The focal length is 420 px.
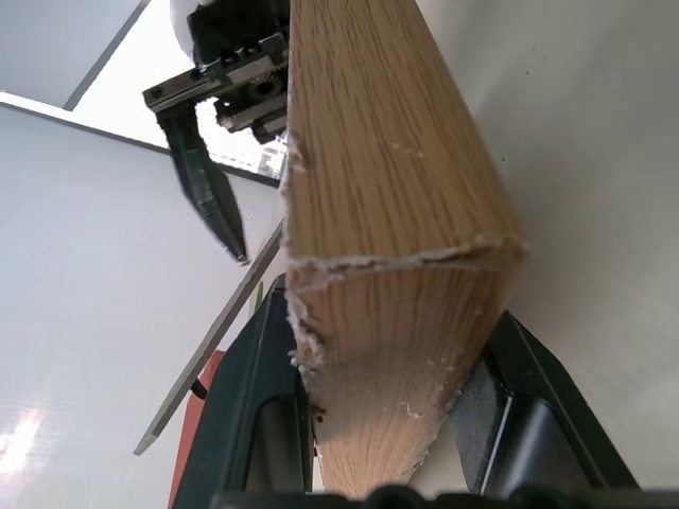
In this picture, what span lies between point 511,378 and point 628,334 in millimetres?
53

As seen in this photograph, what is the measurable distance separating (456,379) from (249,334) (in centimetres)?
3.6

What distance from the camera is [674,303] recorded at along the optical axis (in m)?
0.091

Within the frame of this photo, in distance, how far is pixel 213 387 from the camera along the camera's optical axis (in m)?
0.063

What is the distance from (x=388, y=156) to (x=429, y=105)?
0.015 metres

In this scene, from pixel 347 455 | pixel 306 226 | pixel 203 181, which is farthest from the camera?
pixel 203 181

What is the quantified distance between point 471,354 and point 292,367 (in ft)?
0.092

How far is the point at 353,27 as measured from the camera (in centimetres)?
8.5

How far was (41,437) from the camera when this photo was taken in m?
0.704

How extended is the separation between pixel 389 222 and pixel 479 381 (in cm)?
3.2

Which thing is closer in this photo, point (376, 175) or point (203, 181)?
point (376, 175)

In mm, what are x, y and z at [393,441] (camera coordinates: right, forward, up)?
(12, 93, -42)

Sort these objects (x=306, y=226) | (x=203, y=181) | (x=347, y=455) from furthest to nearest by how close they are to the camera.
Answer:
(x=203, y=181), (x=347, y=455), (x=306, y=226)

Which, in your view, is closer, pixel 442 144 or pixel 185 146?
pixel 442 144

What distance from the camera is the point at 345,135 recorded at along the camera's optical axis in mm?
64

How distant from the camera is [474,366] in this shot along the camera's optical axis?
0.069m

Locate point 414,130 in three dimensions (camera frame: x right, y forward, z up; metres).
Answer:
(0.012, 0.065, 0.020)

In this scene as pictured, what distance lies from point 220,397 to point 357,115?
49 millimetres

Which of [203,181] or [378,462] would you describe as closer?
[378,462]

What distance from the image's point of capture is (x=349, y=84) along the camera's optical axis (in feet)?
0.238

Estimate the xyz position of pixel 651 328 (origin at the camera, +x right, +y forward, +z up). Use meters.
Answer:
(0.070, 0.093, -0.016)

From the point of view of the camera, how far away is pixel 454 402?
0.080 m

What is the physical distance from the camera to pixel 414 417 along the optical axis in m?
0.081
